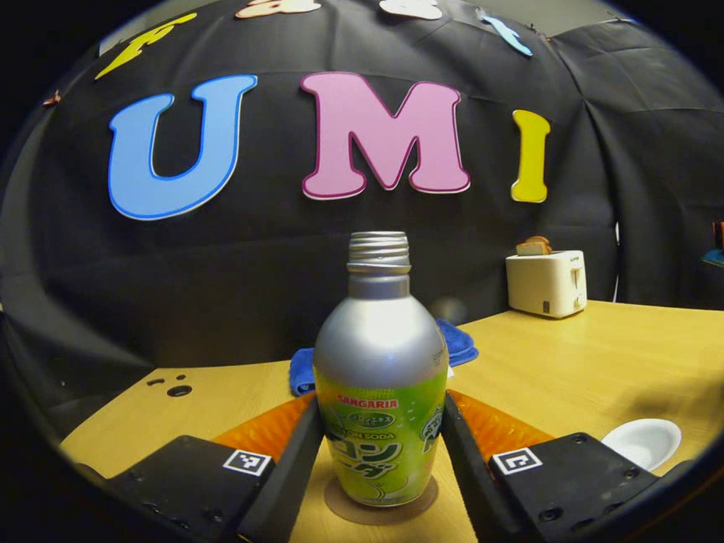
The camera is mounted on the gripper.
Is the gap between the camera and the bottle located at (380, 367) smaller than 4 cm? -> no
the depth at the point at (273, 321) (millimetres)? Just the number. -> 485
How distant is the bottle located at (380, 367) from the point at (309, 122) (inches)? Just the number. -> 19.9
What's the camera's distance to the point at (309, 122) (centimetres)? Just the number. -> 43.4
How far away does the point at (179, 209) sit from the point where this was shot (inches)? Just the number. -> 16.3
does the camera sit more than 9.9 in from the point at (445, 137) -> yes
